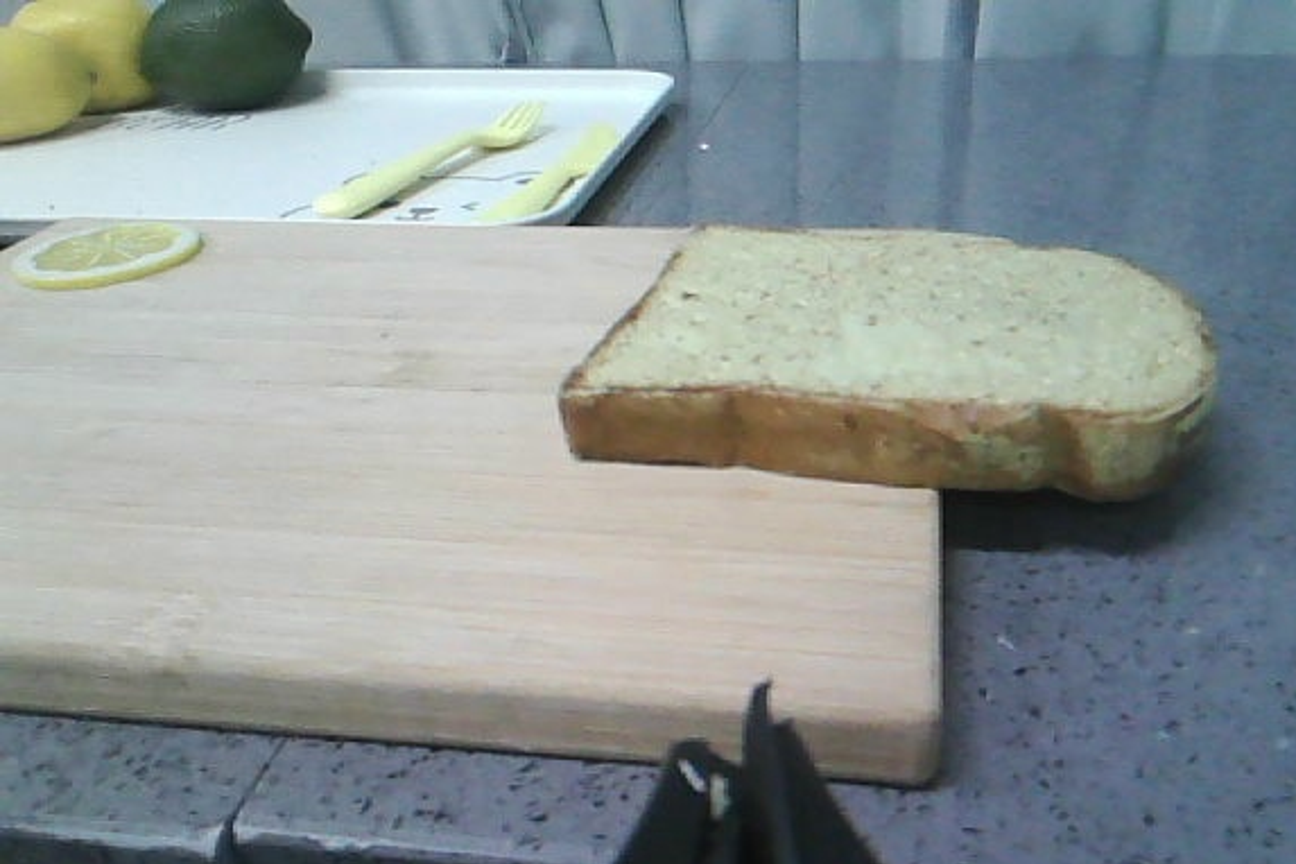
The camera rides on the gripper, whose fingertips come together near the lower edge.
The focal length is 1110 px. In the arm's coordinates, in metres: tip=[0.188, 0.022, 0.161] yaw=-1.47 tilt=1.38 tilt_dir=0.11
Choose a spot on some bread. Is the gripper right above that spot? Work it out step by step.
Bread: at (908, 360)
Spot straight below the gripper: below the picture
Error right in the picture ≈ 0.040 m
Error up in the picture ≈ 0.153 m
Picture right, in the arm's axes = (cos(yaw), sin(yaw)) = (cos(-1.47), sin(-1.47)) = (0.101, -0.995)
Picture up, in the arm's axes = (-sin(yaw), cos(yaw)) = (0.995, 0.101)
Move = error right * picture right + error up * picture up = 0.040 * (0.101, -0.995) + 0.153 * (0.995, 0.101) = (0.156, -0.024) m
New position = tip + move = (0.188, 0.022) + (0.156, -0.024) = (0.344, -0.002) m
Length of the move = sqrt(0.156^2 + (-0.024)^2) = 0.158 m
Lined up (within 0.02 m)? 0.158 >= 0.02, so no
